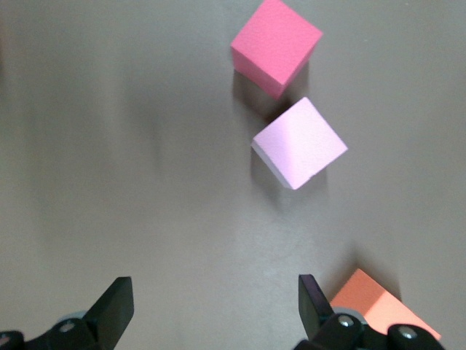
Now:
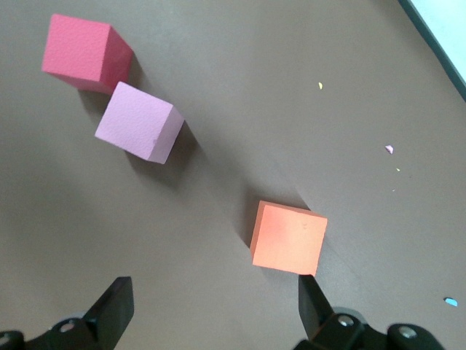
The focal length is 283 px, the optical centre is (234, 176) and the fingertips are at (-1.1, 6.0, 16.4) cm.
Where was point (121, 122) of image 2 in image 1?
[288, 139]
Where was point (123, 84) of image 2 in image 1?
[307, 101]
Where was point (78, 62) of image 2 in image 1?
[272, 55]
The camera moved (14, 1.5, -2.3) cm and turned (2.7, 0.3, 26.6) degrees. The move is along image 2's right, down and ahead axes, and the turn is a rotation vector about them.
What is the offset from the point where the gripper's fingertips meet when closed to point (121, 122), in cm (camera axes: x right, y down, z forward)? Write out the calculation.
In image 1: (288, 139)
Lens distortion: small
Without the rotation = (288, 139) rotated by (-2.7, -0.3, -26.6) degrees = (267, 132)
Shift in x = 267 − 121 = 146 px
Pixels from centre = 267 − 234 = 33 px
Depth = (focal length × move right − pixels from centre × move ahead) / shift = (283 × 14 − 33 × (-2.3)) / 146 = (3962 − (-75.9)) / 146 = 4037.9 / 146 = 27.7 cm
Right of the camera = (x − centre x) × depth / focal length = (121 − 234) × 27.7 / 283 = -11.1 cm
Down from the camera = (y − centre y) × depth / focal length = (122 − 176) × 27.7 / 283 = -5.3 cm
From the fingertips = (right, down, depth) − fingertips = (-11.1, -5.3, 27.7) − (-1.1, 6.0, 16.4) = (-10.0, -11.3, 11.3) cm
If I closed now, would that point be between the fingertips? no
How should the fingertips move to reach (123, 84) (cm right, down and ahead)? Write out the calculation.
In image 1: (307, 101)
Lens distortion: small
Without the rotation = (307, 101) rotated by (-2.7, -0.3, -26.6) degrees = (267, 91)
Shift in x = 267 − 123 = 144 px
Pixels from centre = 267 − 234 = 33 px
Depth = (focal length × move right − pixels from centre × move ahead) / shift = (283 × 14 − 33 × (-2.3)) / 144 = (3962 − (-75.9)) / 144 = 4037.9 / 144 = 28.0 cm
Right of the camera ≈ -11.2 cm
Down from the camera ≈ -9.2 cm
From the fingertips = (right, down, depth) − fingertips = (-11.2, -9.2, 28.0) − (-1.1, 6.0, 16.4) = (-10.1, -15.2, 11.6) cm
If I closed now, would that point be between the fingertips? no
